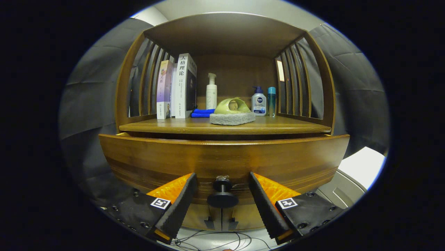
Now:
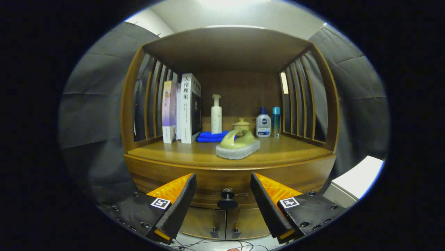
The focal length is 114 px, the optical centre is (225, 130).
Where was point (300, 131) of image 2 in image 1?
[296, 111]
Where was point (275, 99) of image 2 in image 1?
[271, 81]
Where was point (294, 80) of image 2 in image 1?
[290, 64]
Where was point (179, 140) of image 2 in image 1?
[173, 116]
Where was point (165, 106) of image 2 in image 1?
[160, 83]
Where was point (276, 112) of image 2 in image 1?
[271, 92]
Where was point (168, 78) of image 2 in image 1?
[165, 59]
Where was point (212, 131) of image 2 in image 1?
[207, 108]
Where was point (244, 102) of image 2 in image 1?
[239, 83]
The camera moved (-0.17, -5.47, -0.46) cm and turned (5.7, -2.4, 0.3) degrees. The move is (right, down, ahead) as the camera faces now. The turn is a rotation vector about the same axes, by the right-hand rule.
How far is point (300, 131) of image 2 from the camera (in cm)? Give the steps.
Match in image 1: (296, 111)
Lens distortion: too large to triangulate
Depth by eye ≈ 36.5 cm
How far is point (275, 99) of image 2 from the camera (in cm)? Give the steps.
Match in image 1: (271, 81)
Lens distortion: too large to triangulate
Depth by eye ≈ 50.8 cm
